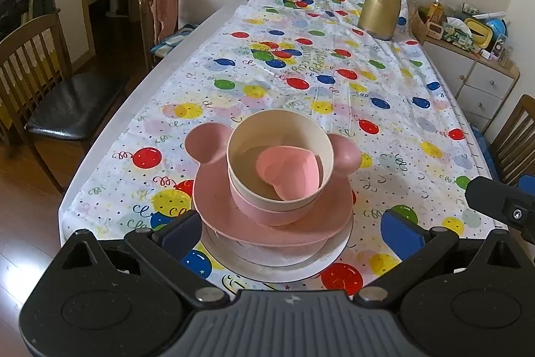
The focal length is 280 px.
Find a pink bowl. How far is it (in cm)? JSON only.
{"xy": [272, 210], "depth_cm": 28.5}
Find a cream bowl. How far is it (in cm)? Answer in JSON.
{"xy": [239, 151], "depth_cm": 30.8}
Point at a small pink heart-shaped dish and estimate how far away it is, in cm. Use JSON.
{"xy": [291, 167], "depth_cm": 32.7}
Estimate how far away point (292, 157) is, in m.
0.33
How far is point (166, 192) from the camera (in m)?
0.37
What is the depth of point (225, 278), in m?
0.30
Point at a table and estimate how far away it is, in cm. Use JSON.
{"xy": [108, 135], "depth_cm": 41.9}
